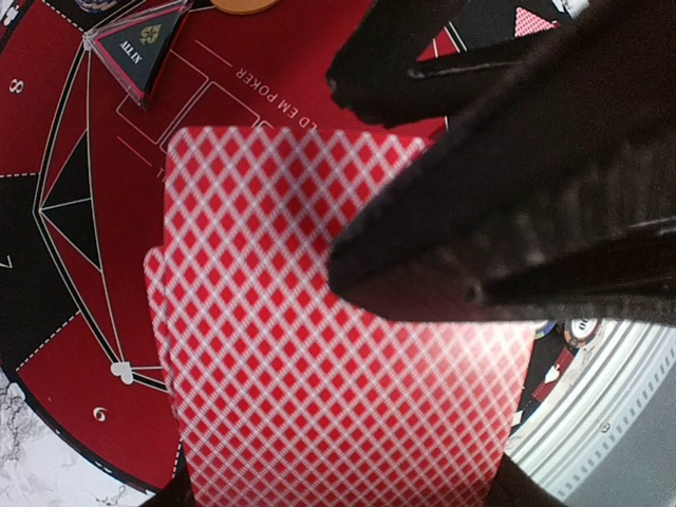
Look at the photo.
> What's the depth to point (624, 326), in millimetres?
230 mm.
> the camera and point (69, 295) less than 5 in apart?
No.
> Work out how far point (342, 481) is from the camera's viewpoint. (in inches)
2.2 in.
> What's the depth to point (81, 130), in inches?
6.2 in.
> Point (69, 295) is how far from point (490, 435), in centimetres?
22.4 cm.
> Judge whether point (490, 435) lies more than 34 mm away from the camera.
Yes.
